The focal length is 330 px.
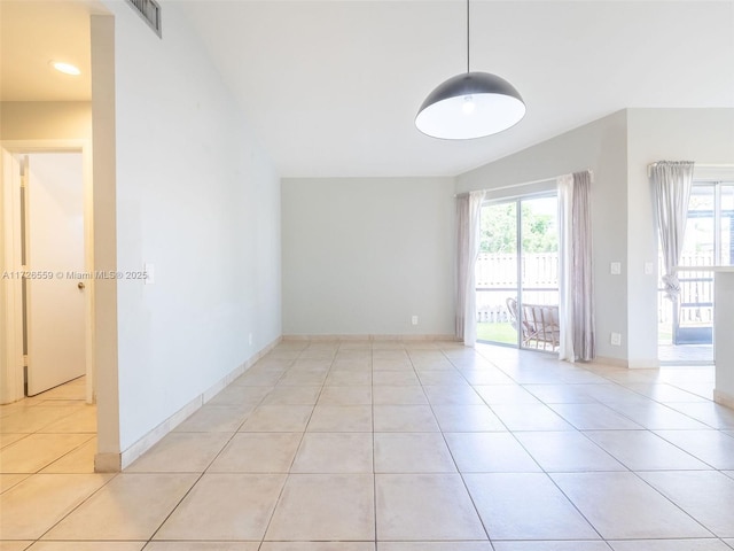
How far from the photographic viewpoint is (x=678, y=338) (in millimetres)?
4152

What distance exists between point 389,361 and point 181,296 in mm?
2591

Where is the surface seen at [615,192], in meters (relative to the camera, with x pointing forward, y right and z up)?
(3.72, 2.84, 0.95)

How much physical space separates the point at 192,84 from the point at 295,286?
3.33m

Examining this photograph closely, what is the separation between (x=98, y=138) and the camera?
1805 millimetres

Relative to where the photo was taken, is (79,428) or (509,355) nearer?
(79,428)

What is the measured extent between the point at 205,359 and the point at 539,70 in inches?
156

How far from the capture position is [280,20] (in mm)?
2457

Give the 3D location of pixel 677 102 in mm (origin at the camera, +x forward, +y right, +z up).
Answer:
(3537, 3373, 1877)

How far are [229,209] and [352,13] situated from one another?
2.04m

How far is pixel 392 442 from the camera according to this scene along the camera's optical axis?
2113 mm

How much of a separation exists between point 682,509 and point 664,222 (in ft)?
10.6

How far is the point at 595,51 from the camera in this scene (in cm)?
279

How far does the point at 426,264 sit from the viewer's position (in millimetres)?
5426

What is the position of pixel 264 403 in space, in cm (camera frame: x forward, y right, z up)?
(279, -88, -110)

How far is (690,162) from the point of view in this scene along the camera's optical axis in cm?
361

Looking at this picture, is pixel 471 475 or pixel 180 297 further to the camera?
pixel 180 297

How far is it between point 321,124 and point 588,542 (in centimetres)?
409

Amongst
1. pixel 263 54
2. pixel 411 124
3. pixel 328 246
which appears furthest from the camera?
pixel 328 246

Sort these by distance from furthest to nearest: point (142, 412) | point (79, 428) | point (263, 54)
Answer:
point (263, 54), point (79, 428), point (142, 412)

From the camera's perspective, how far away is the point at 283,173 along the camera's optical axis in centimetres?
529

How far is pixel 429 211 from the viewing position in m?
5.41

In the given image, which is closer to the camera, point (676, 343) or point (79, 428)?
point (79, 428)
